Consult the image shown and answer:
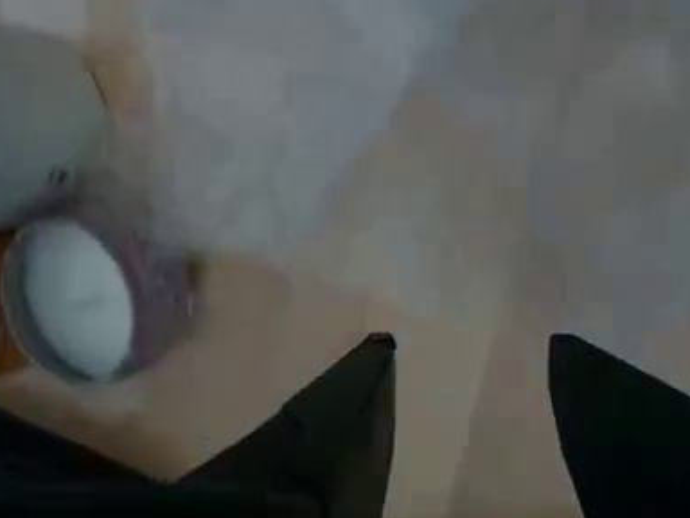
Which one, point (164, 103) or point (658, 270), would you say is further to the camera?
point (164, 103)

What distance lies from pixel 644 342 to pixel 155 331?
0.16m

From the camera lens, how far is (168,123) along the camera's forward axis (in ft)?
0.69

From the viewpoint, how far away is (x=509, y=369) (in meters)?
0.18

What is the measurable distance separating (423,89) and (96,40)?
123mm

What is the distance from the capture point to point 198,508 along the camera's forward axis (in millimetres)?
35

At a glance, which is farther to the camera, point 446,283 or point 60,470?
point 60,470

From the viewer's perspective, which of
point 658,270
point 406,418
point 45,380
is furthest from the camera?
point 45,380

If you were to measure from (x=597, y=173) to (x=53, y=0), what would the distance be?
0.655 feet

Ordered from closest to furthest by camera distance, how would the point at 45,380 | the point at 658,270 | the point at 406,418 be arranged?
the point at 658,270 < the point at 406,418 < the point at 45,380

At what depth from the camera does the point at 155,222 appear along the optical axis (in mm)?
220

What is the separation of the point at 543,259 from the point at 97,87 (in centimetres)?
17.0

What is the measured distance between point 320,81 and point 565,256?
0.09 m

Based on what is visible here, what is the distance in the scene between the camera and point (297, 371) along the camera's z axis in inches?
8.18

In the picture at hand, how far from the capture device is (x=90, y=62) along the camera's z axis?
22.1 centimetres

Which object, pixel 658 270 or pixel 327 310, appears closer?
pixel 658 270

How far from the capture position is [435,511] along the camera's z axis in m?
0.20

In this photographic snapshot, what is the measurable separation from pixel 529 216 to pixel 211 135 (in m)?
0.11

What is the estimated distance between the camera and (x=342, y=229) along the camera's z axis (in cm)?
19.1

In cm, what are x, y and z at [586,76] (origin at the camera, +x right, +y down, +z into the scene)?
(6.6, -5.0, 15.2)

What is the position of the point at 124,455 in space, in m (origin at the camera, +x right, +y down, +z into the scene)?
(-0.089, 0.080, 0.249)

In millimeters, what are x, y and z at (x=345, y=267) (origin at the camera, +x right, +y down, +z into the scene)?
(1, 3, 193)

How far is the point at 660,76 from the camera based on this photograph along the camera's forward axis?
0.473ft
